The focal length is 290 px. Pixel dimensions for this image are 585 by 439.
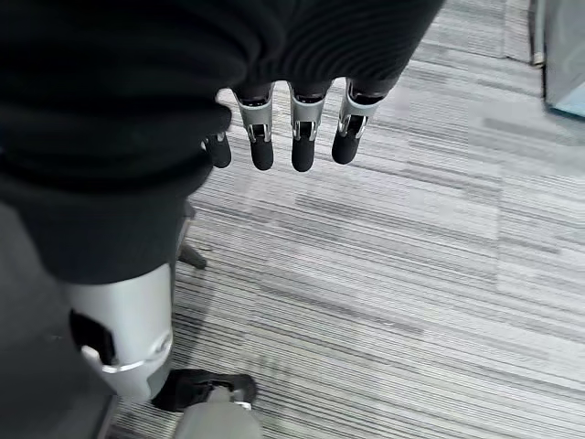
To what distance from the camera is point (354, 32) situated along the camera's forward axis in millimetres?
65

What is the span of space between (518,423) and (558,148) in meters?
0.61

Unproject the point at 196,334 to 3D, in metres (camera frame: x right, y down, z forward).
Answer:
(-0.168, 0.205, 0.586)

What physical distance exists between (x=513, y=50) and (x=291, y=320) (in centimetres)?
89.9

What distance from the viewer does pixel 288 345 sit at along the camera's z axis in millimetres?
575

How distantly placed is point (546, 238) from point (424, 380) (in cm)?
41.0

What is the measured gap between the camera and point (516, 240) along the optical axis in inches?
24.39

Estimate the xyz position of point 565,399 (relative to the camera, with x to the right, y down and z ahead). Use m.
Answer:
(0.553, 0.320, 0.539)

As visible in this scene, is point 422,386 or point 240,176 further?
point 240,176

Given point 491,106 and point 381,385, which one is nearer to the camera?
point 381,385

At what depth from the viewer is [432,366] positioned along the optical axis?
56.0cm

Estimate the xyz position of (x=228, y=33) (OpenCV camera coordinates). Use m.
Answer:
(-0.009, -0.037, 0.053)

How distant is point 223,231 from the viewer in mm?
642

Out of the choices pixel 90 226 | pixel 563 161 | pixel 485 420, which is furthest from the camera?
pixel 563 161

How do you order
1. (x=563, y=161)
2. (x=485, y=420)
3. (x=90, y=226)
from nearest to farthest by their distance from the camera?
(x=90, y=226) < (x=485, y=420) < (x=563, y=161)

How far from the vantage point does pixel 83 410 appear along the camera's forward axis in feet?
0.83

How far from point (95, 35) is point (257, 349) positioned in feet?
1.95

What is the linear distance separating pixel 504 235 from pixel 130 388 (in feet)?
2.48

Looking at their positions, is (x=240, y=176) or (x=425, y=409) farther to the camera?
(x=240, y=176)

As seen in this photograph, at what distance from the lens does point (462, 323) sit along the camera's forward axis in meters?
0.58

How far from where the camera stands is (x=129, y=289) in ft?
0.23

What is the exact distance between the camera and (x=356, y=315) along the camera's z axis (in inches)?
23.11

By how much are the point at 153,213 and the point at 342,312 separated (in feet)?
1.88
